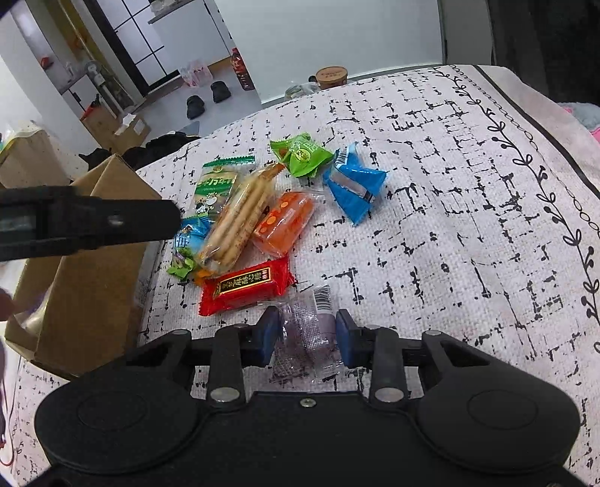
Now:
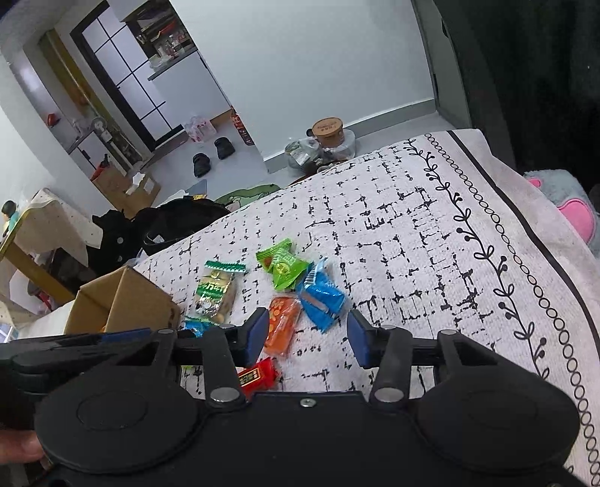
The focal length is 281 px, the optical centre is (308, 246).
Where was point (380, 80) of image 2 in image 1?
[390, 37]
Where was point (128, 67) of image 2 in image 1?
[128, 11]
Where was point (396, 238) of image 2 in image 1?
[428, 139]
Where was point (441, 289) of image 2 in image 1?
[481, 190]
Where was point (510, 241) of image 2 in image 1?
[544, 158]
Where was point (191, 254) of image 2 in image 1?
[187, 160]
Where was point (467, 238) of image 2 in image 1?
[504, 146]
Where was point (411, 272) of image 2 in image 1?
[447, 170]
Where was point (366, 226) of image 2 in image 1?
[394, 127]
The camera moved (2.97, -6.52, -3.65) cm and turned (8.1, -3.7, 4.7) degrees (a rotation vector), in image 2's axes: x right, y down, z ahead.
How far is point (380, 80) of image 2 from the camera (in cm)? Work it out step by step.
Match in image 1: (390, 37)
Lens distortion: too large to triangulate
Depth: about 109.6 cm
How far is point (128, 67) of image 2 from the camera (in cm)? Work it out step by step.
Match in image 1: (128, 11)
Lens distortion: too large to triangulate
Depth: about 203.0 cm
